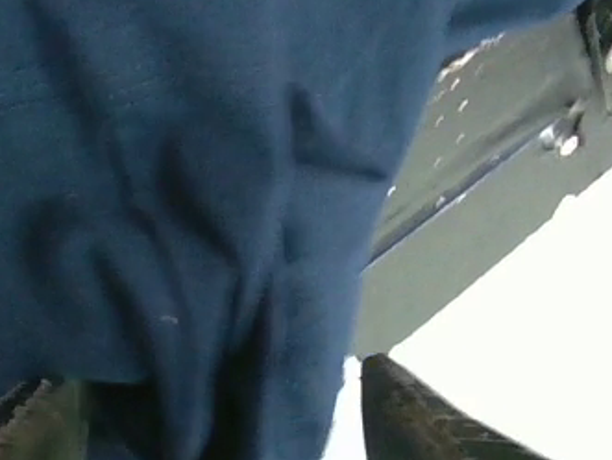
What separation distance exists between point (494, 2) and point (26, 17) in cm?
20.1

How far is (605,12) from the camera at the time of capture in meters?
0.404

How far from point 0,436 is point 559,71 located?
14.65 inches

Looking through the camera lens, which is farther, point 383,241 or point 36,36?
point 383,241

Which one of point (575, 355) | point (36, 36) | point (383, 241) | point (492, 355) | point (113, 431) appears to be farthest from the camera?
point (575, 355)

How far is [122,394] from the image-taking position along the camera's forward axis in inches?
6.15

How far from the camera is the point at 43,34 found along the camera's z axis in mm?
177

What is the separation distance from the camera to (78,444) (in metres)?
0.138

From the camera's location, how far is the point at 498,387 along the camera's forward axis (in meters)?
0.437

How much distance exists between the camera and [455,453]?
0.095 metres

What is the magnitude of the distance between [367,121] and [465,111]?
12.0 cm

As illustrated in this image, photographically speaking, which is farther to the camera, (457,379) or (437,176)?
(457,379)

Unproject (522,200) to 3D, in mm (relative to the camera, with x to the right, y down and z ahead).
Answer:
(116, -15, 409)

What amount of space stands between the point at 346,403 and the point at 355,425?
0.017 metres

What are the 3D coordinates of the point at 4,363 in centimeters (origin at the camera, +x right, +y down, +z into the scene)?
(-6.4, 2.8, 14.6)

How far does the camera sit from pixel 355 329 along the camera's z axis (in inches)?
14.24

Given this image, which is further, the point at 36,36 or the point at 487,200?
the point at 487,200

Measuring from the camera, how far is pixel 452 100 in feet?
1.200

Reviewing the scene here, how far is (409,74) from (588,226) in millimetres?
225

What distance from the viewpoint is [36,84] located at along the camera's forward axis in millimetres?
174

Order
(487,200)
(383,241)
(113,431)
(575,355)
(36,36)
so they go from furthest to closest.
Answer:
(575,355) > (487,200) > (383,241) > (36,36) > (113,431)

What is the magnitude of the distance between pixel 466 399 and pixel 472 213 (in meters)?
0.113

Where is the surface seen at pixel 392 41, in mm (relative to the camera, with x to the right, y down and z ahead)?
(30, -66, 262)
